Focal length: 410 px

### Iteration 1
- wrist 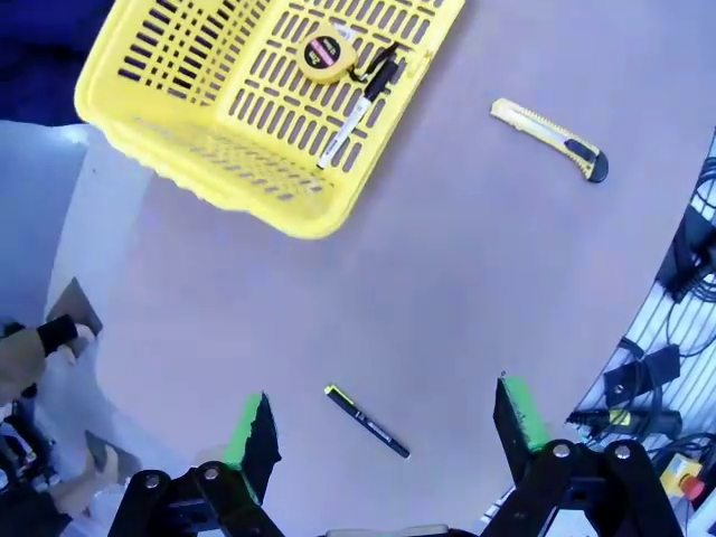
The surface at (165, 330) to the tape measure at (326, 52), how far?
I get 394 millimeters.


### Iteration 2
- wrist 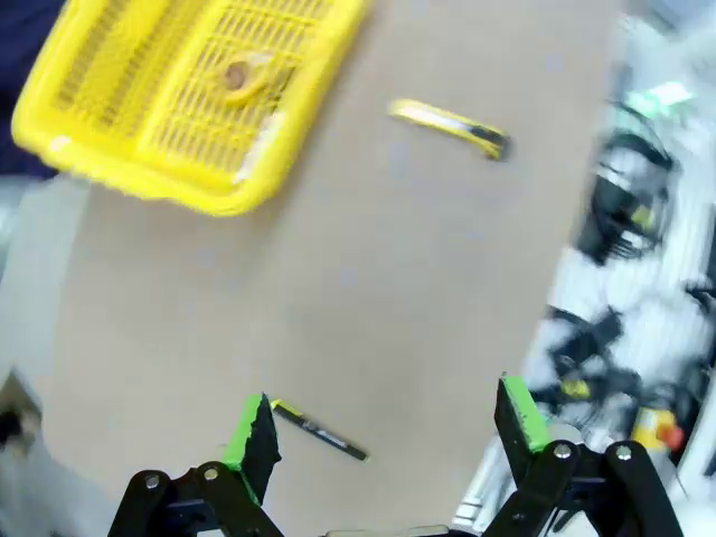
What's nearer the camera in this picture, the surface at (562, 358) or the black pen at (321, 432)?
It's the black pen at (321, 432).

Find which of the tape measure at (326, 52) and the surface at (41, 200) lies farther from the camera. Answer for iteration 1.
That's the surface at (41, 200).

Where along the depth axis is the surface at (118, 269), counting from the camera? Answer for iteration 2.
441 millimeters.

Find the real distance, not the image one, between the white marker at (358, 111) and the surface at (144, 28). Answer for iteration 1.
They're about 227 millimeters apart.

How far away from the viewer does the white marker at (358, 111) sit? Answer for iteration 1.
Estimated at 395 millimeters.

